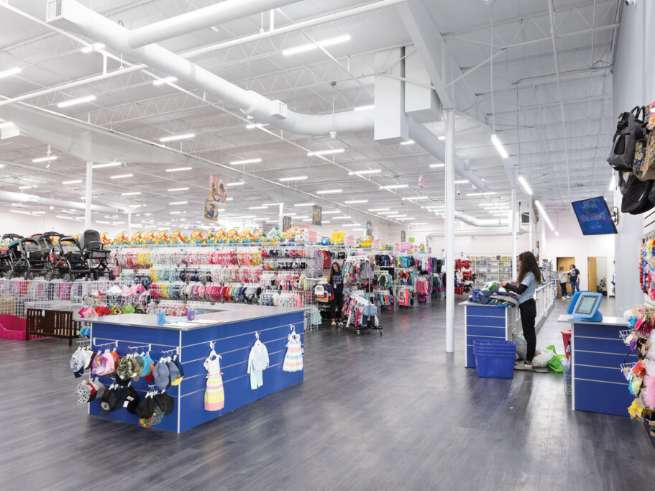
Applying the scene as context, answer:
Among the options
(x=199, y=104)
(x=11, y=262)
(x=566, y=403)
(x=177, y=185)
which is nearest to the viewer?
(x=566, y=403)

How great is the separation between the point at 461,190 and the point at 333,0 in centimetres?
1675

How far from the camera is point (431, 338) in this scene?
9.64 metres

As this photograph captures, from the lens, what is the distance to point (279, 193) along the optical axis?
24220 millimetres

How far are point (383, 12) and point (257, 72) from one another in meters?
4.10

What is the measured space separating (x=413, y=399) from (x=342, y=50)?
7896 millimetres

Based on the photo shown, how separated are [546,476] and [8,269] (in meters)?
12.3

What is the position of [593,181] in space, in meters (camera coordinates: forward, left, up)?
(22.22, -12.96, 3.12)

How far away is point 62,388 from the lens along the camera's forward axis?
5395 mm

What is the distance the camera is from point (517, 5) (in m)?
8.19

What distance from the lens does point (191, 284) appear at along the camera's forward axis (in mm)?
10519

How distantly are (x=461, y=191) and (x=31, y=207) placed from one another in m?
26.1

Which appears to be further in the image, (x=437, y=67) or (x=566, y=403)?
(x=437, y=67)

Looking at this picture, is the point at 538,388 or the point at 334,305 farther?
the point at 334,305

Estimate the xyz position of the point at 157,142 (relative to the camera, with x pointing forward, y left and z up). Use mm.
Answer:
(16477, 6305, 3817)

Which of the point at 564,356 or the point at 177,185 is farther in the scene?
the point at 177,185

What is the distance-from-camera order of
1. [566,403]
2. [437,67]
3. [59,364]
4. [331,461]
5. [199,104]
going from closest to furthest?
1. [331,461]
2. [566,403]
3. [59,364]
4. [437,67]
5. [199,104]

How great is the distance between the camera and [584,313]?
16.0 feet

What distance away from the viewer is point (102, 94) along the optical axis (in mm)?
12590

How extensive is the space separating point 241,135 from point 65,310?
968cm

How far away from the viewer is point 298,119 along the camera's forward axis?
1105cm

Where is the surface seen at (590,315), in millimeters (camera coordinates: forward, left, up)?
(4787, -2763, -733)

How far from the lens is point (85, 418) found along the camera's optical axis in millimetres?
4325
